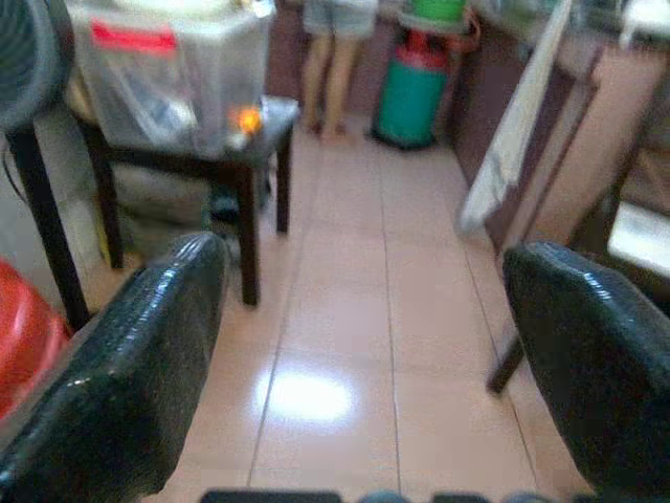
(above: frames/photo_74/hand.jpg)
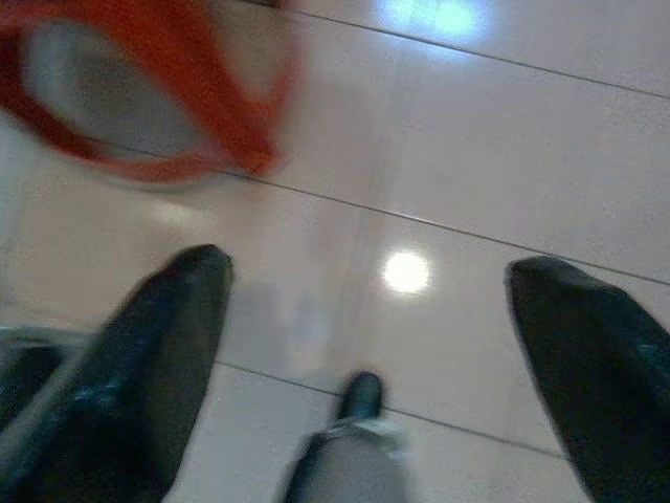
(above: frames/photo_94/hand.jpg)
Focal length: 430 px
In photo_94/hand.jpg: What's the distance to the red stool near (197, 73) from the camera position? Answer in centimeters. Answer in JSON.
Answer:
{"value_cm": 44.8}
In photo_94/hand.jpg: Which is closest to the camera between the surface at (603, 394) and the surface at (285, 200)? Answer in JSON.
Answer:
{"value": "surface at (603, 394)"}
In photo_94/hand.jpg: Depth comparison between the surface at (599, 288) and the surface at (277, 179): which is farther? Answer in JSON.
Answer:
{"value": "surface at (277, 179)"}
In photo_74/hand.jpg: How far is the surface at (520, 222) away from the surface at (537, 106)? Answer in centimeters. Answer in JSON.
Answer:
{"value_cm": 33.9}
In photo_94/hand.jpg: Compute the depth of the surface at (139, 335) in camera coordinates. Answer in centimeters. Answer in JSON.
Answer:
{"value_cm": 6.3}
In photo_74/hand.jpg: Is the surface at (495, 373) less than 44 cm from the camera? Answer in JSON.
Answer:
{"value": false}
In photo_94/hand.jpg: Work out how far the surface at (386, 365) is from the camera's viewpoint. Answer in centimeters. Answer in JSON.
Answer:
{"value_cm": 65.2}
